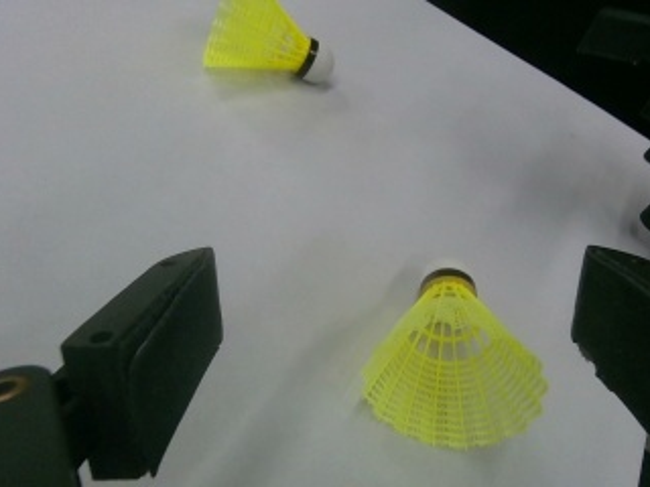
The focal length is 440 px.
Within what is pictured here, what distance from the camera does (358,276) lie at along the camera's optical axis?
8.63 inches

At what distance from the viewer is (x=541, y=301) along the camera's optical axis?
0.788ft

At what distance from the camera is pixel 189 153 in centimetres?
24.1

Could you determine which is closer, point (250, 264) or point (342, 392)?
point (342, 392)

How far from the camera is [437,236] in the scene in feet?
0.823

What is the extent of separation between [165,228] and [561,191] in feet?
0.878

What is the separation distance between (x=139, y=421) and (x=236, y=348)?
4.63 inches

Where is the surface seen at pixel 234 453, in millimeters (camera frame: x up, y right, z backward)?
(-75, -32, -158)

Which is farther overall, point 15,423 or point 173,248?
point 173,248

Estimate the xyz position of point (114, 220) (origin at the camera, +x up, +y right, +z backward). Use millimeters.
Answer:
(11, -94, -204)

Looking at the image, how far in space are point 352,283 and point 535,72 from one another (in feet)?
1.112

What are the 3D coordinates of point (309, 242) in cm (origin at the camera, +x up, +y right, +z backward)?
(0.1, -0.7, -22.4)

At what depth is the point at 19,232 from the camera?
18.9 cm

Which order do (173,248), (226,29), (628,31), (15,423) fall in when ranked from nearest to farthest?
(15,423) < (173,248) < (628,31) < (226,29)

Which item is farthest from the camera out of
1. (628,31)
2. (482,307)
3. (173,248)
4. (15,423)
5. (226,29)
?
(226,29)

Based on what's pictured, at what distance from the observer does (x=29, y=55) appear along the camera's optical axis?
0.833ft

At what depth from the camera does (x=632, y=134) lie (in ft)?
1.290

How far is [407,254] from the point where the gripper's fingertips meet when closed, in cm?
12.7

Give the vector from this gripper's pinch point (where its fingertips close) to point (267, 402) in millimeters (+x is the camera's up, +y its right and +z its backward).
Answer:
(-54, -39, -59)

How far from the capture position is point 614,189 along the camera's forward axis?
0.330 m

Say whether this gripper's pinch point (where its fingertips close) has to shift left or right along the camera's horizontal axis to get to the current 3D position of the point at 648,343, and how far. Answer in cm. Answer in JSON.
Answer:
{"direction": "right", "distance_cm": 3.6}

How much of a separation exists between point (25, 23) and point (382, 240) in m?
0.246

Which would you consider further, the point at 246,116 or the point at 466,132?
the point at 466,132

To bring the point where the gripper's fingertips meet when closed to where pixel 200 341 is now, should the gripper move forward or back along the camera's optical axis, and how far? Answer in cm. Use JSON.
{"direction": "back", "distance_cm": 2.8}

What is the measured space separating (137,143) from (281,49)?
0.354 ft

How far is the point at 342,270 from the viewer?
0.219 metres

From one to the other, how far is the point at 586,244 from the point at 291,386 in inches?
8.67
